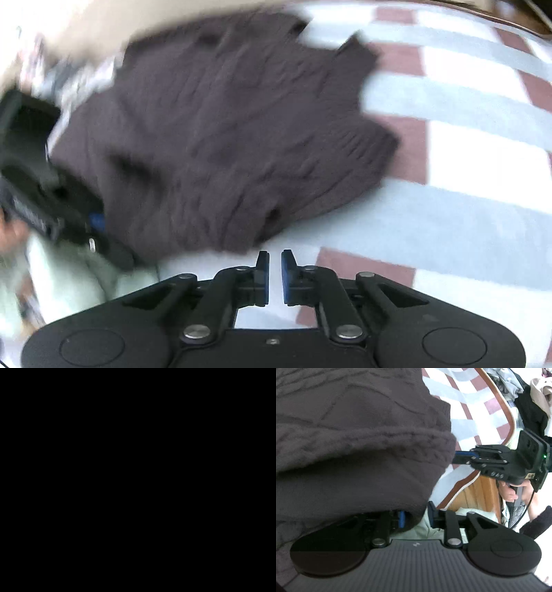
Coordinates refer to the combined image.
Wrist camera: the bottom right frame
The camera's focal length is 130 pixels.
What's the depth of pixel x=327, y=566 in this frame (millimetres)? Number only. 37
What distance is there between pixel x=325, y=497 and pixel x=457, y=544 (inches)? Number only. 3.6
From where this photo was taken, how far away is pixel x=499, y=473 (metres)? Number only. 0.152
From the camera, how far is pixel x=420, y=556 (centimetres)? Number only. 5.2
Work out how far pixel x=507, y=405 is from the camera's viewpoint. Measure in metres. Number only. 0.357
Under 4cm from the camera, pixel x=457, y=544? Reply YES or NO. NO
